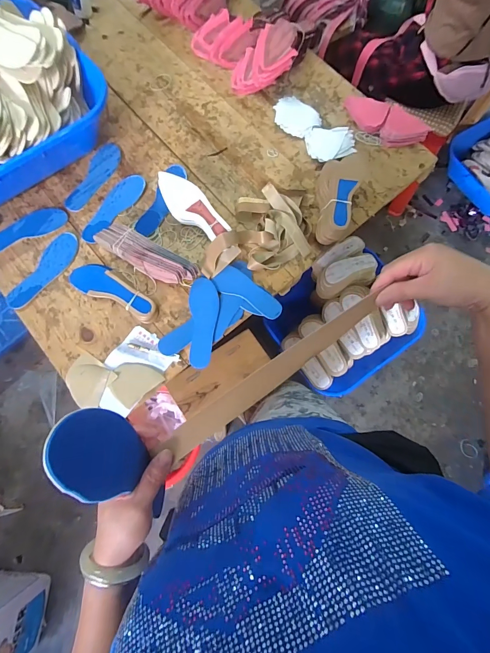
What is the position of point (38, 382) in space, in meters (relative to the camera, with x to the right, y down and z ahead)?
(-0.958, 0.258, 1.536)

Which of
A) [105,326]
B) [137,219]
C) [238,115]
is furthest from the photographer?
[238,115]

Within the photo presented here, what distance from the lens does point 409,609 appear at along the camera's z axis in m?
0.182

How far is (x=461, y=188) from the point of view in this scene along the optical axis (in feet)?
5.949

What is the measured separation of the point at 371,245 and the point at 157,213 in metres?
1.299

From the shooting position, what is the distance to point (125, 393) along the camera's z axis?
0.779 meters

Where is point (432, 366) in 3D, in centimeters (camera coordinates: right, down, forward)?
(89.2, 19.1, 157.1)

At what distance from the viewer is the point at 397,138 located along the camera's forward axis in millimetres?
989

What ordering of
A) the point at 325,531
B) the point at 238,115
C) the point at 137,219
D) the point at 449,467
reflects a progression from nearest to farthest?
1. the point at 325,531
2. the point at 137,219
3. the point at 238,115
4. the point at 449,467

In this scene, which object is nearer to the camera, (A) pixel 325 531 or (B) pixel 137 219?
(A) pixel 325 531

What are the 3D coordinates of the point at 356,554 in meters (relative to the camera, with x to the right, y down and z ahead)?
(0.071, 0.145, 0.211)

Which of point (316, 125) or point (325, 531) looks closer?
point (325, 531)

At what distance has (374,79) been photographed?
1360mm

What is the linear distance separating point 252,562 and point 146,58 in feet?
4.589

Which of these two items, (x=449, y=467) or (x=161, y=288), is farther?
(x=449, y=467)

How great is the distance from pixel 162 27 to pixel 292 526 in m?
1.514

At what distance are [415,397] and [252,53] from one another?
4.879ft

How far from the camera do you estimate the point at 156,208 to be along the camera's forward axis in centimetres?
92.9

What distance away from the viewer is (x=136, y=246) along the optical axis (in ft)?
2.702

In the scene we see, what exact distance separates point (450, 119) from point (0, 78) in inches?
60.67

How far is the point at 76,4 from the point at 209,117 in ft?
2.022

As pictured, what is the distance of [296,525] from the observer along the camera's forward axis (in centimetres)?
23.8

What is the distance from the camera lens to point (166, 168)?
3.144ft
